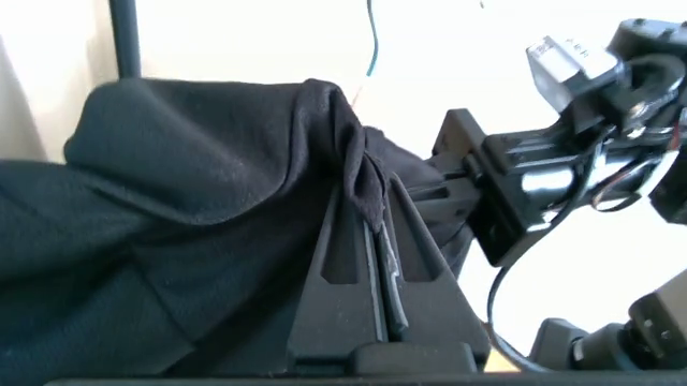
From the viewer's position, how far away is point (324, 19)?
834mm

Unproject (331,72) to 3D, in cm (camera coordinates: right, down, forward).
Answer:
(-2.3, -34.0, 96.6)

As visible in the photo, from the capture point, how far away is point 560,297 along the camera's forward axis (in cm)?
125.2

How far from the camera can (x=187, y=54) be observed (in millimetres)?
664

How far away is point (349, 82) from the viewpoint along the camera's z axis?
104.2cm

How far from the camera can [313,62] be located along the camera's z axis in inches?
35.76

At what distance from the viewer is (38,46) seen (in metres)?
0.49

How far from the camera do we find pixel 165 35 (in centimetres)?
61.7

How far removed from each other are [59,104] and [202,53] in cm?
25.8

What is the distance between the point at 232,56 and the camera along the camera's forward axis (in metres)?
0.73

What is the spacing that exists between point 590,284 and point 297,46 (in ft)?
4.00

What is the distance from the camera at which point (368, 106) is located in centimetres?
119.4

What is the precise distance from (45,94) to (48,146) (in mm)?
102

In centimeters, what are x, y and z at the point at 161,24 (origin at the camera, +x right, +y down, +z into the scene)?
(-31.1, -29.8, 60.0)

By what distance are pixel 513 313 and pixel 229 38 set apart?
1.41 m

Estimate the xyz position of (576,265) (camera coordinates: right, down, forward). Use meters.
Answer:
(0.809, 0.244, 1.165)
